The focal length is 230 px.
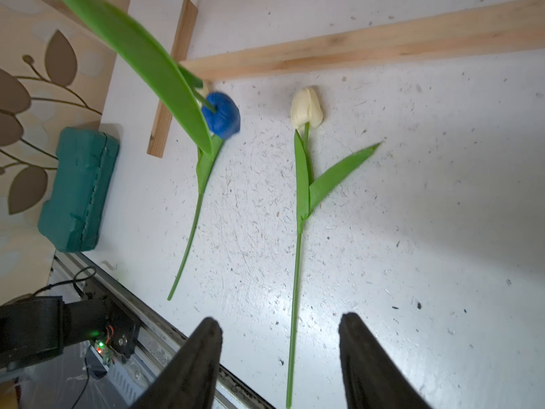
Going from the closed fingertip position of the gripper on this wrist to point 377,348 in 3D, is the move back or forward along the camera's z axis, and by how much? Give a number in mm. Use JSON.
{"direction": "back", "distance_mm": 30}

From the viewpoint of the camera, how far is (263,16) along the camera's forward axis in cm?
33.5

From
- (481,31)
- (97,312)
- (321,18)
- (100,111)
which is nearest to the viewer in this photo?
(481,31)

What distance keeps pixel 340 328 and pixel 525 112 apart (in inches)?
8.95

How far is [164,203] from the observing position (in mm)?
400

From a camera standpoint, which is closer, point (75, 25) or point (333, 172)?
point (333, 172)

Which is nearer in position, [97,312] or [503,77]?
[503,77]

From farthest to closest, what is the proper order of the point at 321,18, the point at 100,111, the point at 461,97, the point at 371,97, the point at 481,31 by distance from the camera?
the point at 100,111 → the point at 321,18 → the point at 371,97 → the point at 461,97 → the point at 481,31

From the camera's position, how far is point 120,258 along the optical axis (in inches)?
17.82

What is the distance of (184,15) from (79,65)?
34.9 cm

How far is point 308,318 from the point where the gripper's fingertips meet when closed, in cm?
16.9

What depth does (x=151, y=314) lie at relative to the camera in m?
0.39

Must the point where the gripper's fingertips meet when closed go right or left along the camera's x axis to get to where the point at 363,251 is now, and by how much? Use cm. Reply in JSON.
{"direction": "right", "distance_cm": 8.9}

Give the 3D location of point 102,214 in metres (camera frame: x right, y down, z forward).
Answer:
(-0.376, 0.021, 0.512)

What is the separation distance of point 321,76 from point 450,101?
0.448 ft

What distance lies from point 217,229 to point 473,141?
0.30 m

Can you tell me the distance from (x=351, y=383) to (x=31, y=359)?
473 millimetres

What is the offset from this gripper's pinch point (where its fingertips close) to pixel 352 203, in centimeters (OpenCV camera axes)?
(8.1, -5.0, 14.2)

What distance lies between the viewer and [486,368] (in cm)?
17.3

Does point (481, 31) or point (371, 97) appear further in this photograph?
point (371, 97)

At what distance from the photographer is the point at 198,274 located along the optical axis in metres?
0.34

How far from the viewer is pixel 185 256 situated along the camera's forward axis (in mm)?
353

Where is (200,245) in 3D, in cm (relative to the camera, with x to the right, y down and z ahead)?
(-10.7, 5.6, 34.3)

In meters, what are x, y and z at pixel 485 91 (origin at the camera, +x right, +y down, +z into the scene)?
(0.183, -0.090, 0.191)

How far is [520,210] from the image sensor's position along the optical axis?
17.2cm

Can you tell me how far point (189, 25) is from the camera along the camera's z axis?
417mm

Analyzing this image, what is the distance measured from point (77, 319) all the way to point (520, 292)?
0.56m
